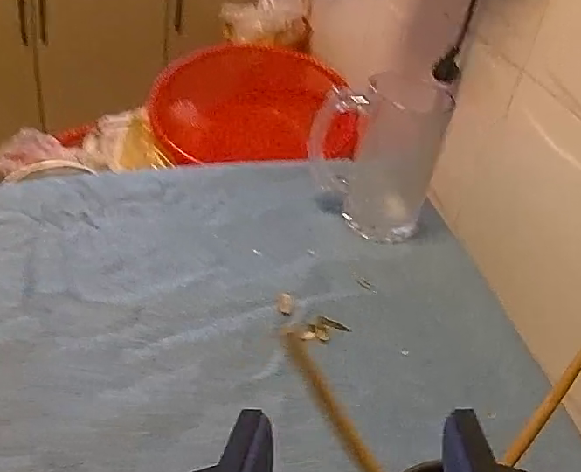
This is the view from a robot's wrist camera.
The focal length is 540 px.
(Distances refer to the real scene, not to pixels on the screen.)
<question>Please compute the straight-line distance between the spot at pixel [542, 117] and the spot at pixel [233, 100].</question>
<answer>602 mm</answer>
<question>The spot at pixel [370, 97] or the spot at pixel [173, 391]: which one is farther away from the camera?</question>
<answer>The spot at pixel [370, 97]</answer>
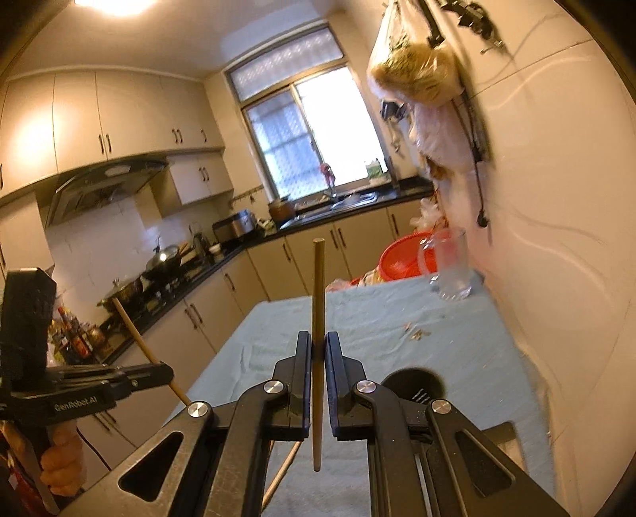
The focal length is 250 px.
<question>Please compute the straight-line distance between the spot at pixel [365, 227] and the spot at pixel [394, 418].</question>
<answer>1572 mm</answer>
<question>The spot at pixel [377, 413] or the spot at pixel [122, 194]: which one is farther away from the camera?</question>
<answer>The spot at pixel [122, 194]</answer>
